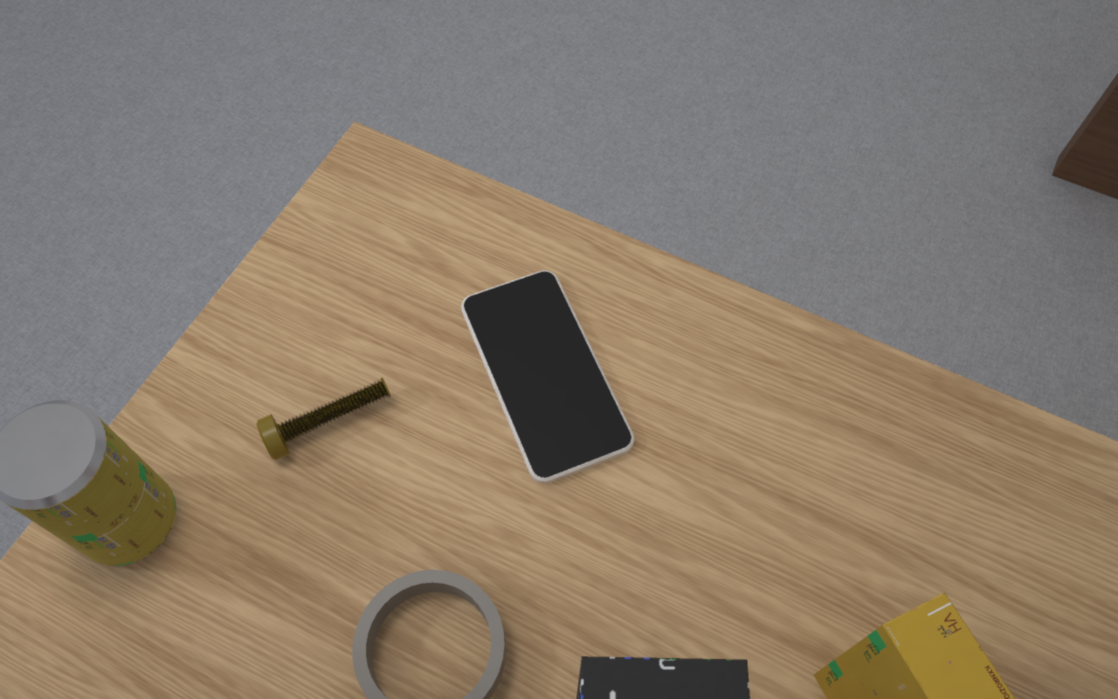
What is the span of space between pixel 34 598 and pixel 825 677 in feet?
1.65

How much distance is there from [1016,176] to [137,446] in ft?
6.01

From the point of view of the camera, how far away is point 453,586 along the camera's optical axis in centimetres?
59.5

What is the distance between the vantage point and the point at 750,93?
6.745 feet

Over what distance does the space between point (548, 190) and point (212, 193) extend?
680 millimetres

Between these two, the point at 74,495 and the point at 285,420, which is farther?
the point at 285,420

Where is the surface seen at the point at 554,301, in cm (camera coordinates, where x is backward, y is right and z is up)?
(-71.1, -0.4, 3.6)

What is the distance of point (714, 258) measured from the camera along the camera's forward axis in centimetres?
185.3

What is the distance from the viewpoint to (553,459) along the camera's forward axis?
65.1 centimetres

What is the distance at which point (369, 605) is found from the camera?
23.17 inches

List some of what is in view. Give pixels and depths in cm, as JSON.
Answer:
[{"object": "bolt", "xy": [300, 425], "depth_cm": 64.8}]

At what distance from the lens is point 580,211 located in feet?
6.25

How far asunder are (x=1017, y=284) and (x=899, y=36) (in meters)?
0.67

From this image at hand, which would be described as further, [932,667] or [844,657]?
[844,657]

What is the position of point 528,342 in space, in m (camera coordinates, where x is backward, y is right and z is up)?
(-0.694, -0.022, 0.005)

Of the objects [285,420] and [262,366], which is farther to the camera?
[262,366]

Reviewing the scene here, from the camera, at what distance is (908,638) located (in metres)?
0.46

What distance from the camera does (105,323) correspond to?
178.0 cm
